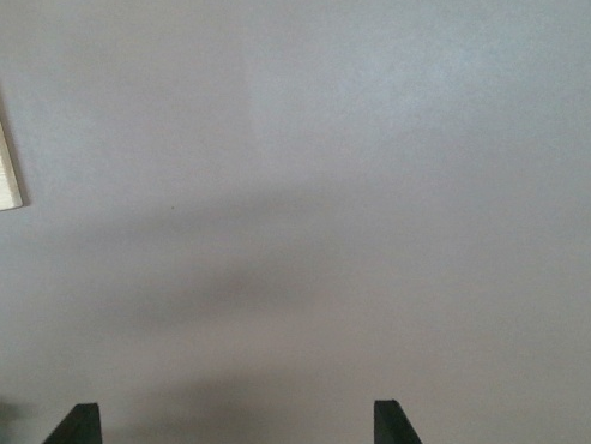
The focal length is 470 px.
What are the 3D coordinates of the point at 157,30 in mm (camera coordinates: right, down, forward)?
(-149, -206, 497)

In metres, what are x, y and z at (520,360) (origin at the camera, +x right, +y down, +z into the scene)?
(0.259, 0.160, 0.541)

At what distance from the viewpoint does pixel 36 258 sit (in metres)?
0.558

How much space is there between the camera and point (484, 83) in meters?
0.486

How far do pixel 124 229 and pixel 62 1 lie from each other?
0.259 metres

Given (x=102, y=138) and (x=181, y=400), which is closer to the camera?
(x=102, y=138)

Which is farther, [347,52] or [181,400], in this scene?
[181,400]

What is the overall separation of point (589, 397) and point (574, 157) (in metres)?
0.278

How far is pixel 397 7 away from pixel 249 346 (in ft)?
1.340

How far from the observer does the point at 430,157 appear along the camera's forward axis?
504 millimetres

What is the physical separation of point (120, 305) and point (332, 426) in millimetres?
305

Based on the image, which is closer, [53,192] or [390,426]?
[390,426]

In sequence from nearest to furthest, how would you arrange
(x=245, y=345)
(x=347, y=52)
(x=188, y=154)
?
(x=347, y=52) < (x=188, y=154) < (x=245, y=345)

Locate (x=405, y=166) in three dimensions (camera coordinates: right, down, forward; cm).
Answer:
(11.8, -6.0, 50.8)

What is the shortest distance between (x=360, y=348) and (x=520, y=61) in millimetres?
352

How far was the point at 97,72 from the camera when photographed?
51.0 cm

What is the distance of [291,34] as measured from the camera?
0.489 metres

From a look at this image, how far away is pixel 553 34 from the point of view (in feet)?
1.554

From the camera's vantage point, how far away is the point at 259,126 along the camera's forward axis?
0.510m

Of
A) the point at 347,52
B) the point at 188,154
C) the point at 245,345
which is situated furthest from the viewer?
the point at 245,345

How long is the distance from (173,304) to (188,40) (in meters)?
0.304

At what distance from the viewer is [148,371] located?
57.8 cm

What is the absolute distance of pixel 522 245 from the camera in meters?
0.515
